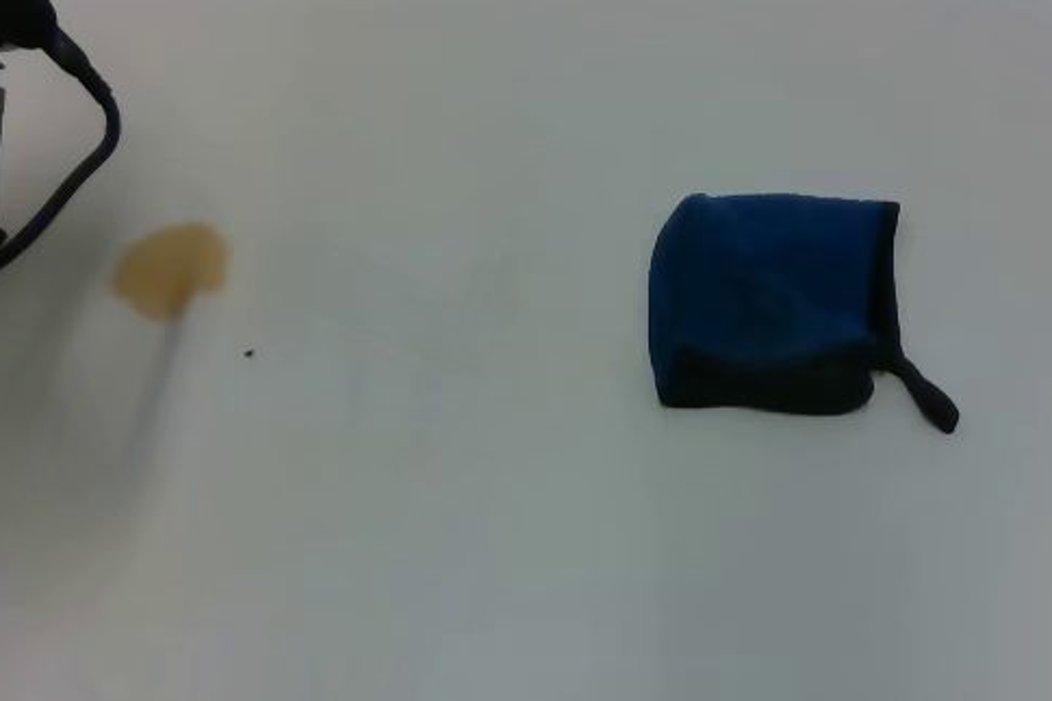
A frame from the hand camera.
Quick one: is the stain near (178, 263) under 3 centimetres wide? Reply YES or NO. NO
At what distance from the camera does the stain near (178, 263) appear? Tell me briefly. Looking through the camera, the stain near (178, 263) is about 0.627 metres away.
